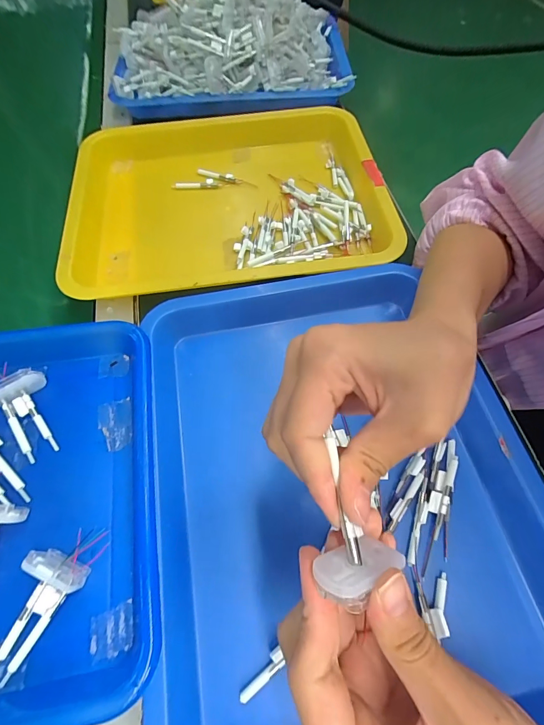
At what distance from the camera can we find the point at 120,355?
0.996ft

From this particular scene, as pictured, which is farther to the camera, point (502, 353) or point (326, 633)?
point (502, 353)

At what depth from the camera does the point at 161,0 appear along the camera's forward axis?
1.665 ft

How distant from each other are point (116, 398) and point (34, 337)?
0.080m

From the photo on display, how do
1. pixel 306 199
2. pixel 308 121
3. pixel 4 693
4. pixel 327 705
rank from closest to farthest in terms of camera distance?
pixel 327 705 → pixel 4 693 → pixel 306 199 → pixel 308 121

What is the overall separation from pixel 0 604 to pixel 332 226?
413 mm

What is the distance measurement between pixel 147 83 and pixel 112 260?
27.4 centimetres

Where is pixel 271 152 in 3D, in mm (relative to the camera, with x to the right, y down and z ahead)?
(-1, -275, 462)

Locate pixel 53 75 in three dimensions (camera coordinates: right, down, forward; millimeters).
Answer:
(-548, -719, 882)

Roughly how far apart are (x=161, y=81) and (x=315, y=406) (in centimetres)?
53.3

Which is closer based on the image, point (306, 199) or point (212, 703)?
point (212, 703)

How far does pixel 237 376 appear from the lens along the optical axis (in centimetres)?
31.6

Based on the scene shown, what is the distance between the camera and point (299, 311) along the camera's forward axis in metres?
0.327

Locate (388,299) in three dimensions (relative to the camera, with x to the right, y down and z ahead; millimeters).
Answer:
(109, -59, 329)

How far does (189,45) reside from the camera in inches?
17.77

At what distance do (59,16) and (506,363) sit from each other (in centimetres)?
117.0

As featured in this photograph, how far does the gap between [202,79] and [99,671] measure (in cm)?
60.4

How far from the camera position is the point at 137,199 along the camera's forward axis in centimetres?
42.6

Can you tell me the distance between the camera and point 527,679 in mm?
207

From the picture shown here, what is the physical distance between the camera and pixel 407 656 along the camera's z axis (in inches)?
4.71

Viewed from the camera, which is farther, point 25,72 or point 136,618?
point 25,72

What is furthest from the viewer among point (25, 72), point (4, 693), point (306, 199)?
point (25, 72)

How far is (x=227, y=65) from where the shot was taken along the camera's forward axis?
1.502ft
